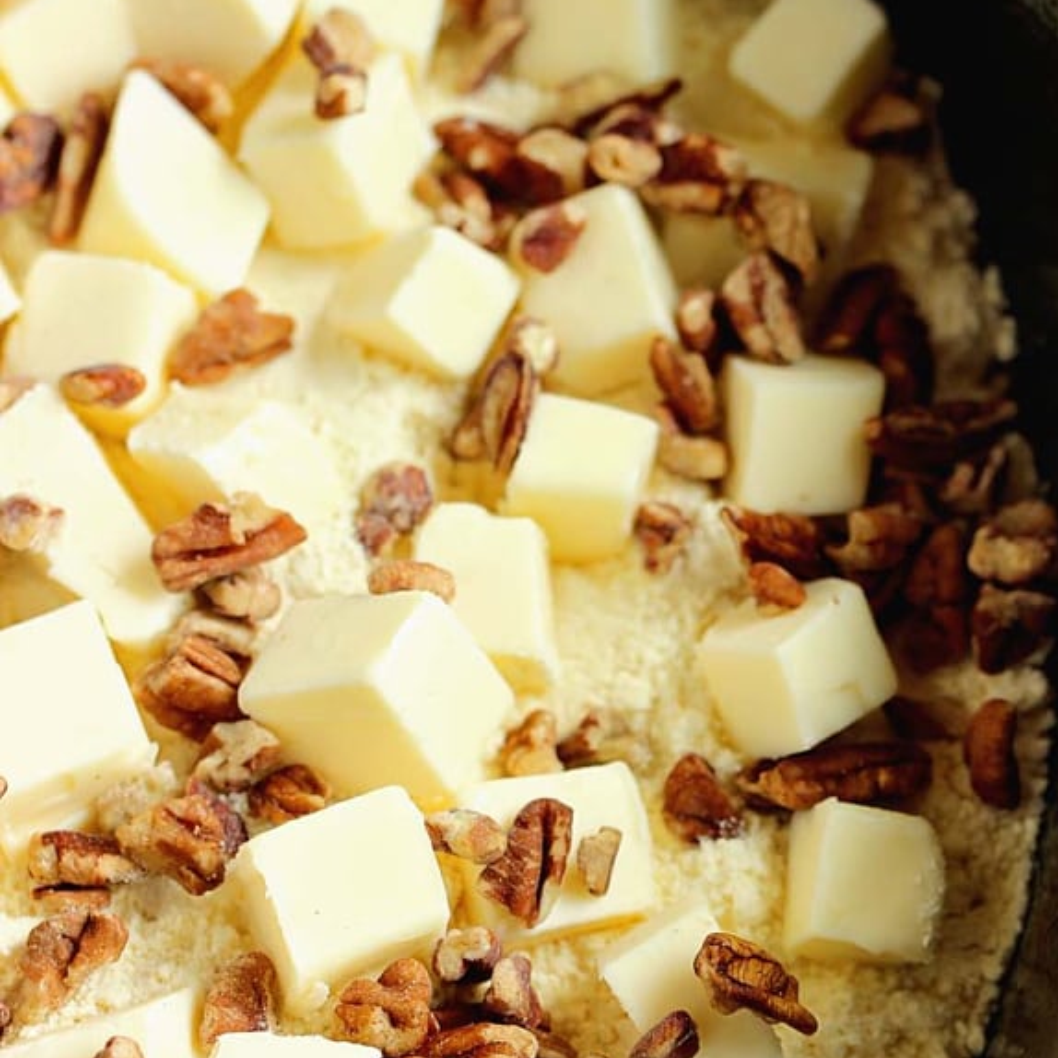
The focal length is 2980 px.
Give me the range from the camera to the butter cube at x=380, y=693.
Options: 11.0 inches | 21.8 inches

11.0 inches

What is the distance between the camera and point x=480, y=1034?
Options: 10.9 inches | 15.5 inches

10.9 inches

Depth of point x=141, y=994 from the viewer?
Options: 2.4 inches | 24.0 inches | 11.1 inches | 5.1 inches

11.1 inches

